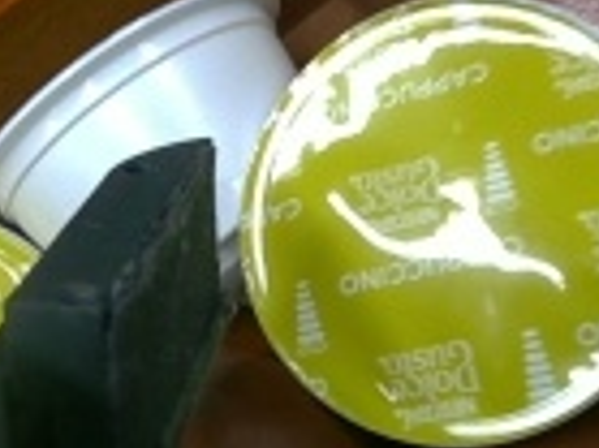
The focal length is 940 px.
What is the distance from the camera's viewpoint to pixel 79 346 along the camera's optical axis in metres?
0.072

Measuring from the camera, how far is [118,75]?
11.6cm

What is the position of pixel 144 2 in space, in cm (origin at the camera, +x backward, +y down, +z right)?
(-13.7, -3.2, -2.2)

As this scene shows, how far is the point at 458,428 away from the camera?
0.095 m

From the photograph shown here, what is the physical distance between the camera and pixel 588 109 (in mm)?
85

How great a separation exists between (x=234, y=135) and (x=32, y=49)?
3.4 centimetres

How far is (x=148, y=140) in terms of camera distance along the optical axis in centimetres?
11.8

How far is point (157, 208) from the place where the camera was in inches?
3.29

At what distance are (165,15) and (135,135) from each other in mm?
16

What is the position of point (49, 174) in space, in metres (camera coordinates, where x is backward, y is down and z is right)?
(-0.120, -0.006, -0.031)

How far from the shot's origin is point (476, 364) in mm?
83

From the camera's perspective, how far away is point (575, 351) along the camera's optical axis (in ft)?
0.270

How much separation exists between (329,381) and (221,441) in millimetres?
12

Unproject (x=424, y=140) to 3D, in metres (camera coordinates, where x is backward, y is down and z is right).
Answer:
(-0.090, -0.008, 0.012)

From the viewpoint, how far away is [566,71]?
86mm
